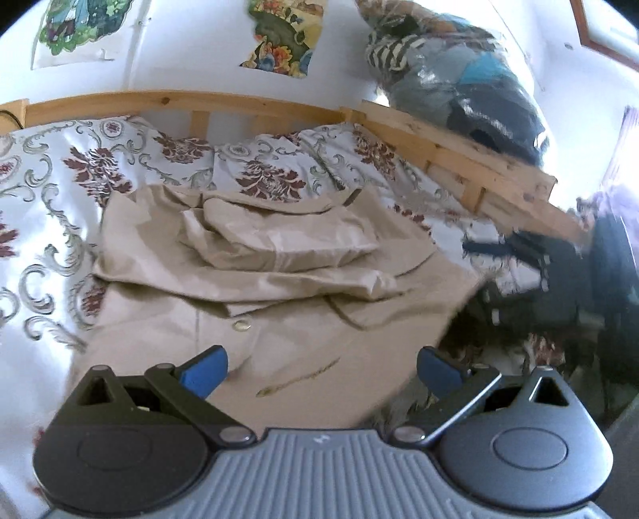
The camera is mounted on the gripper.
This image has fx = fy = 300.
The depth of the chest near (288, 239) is 379 mm.
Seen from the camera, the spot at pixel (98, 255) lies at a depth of 300 mm.
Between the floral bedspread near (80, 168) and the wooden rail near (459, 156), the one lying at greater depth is the wooden rail.
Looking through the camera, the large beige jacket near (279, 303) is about 340 mm away.
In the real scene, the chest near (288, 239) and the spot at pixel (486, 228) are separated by 442 mm, point to point.
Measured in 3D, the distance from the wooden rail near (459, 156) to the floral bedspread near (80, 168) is 877 mm.
